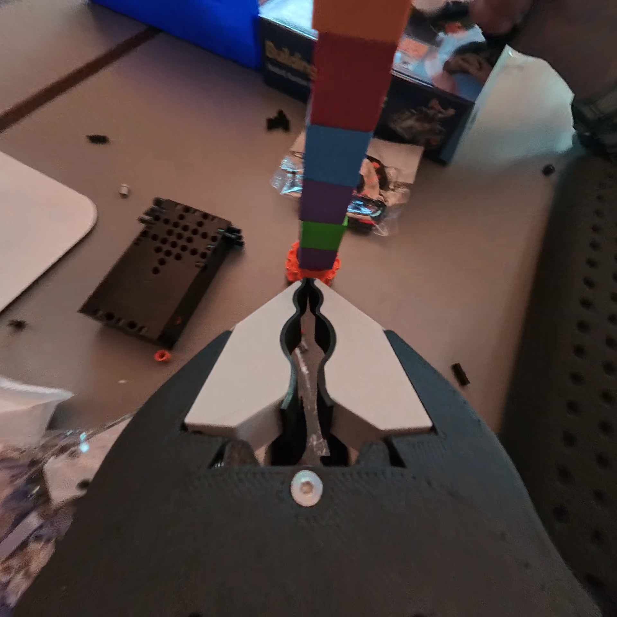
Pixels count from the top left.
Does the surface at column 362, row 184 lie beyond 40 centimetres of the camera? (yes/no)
no
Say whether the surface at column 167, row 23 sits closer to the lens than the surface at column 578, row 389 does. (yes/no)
no
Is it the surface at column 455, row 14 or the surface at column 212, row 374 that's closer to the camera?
the surface at column 212, row 374
